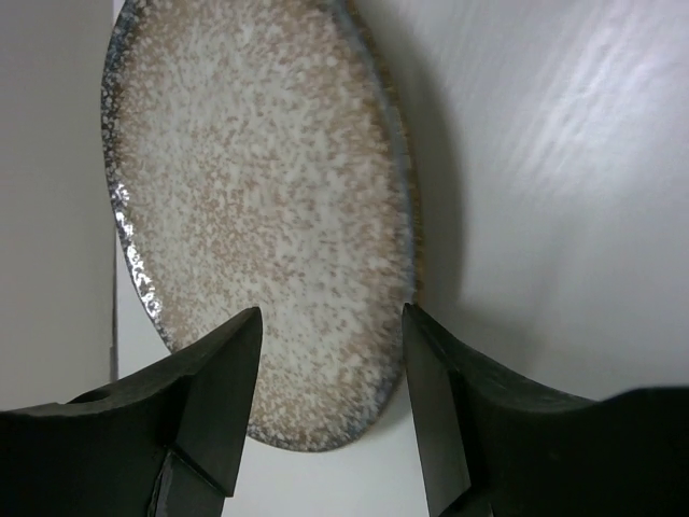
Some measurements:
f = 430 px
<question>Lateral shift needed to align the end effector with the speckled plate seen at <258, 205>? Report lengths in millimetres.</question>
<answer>left 42</answer>
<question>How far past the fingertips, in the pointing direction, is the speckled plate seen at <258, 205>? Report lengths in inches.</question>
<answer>3.6</answer>
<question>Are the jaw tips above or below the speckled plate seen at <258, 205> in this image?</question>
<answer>below</answer>
